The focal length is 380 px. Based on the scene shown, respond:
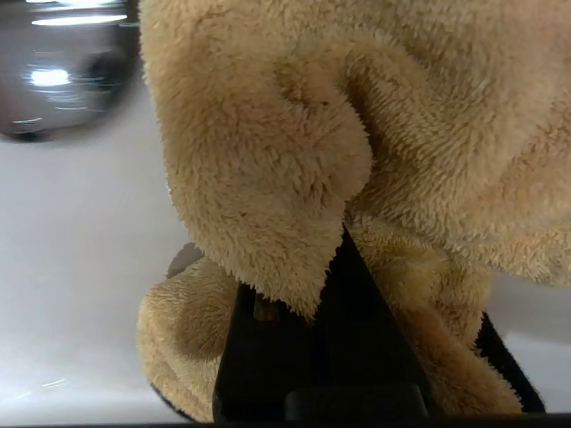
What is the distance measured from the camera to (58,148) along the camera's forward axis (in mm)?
134

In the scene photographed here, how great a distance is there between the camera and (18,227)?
129 millimetres

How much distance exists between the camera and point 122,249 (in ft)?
0.496

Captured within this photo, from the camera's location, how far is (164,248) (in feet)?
0.515

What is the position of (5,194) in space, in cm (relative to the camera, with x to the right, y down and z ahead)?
(-9.6, -0.7, 12.5)

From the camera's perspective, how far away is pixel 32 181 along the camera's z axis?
12.8 cm

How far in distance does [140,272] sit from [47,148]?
0.196ft

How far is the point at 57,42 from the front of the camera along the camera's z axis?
120mm

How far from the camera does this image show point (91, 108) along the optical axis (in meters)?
0.132

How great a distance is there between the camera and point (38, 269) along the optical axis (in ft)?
0.457

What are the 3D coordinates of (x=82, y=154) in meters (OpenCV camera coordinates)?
(-0.075, -0.022, 0.136)
